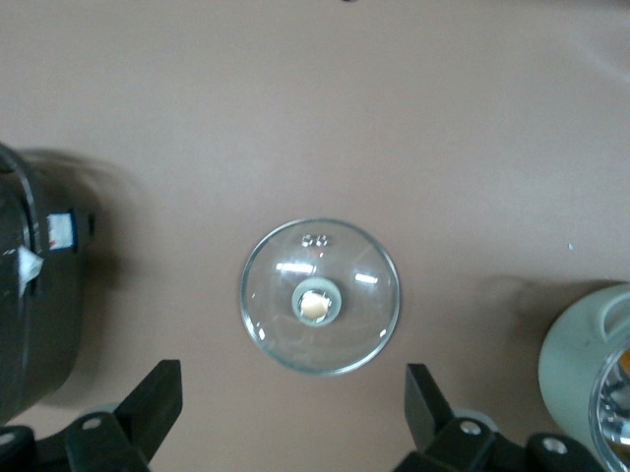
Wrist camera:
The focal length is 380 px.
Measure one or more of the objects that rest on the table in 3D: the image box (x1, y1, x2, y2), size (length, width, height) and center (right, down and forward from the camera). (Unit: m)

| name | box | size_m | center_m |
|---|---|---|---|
| clear glass lid | [240, 218, 400, 375] | [0.233, 0.232, 0.057] | [0.005, 0.096, 0.551] |

